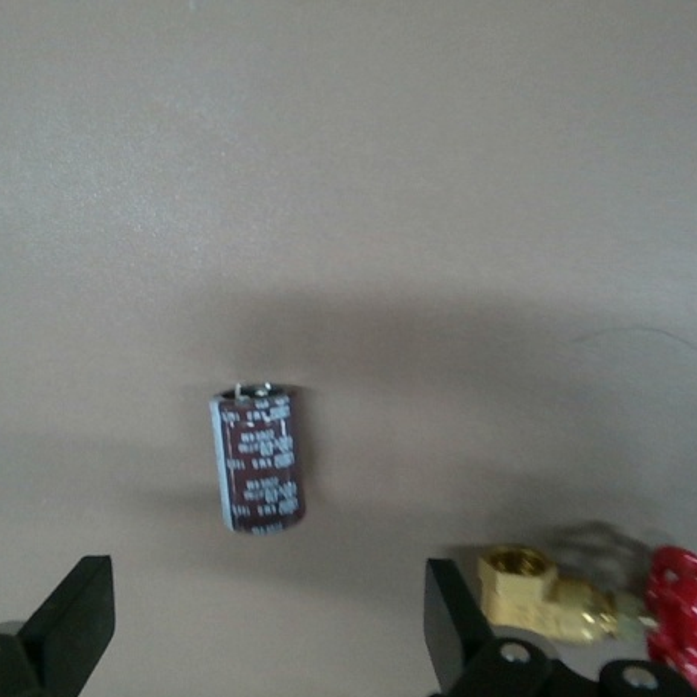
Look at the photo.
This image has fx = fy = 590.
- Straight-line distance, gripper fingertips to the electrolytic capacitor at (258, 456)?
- 4.9 centimeters
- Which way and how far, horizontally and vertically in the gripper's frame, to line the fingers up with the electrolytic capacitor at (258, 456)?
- left 0.5 centimeters, up 3.1 centimeters
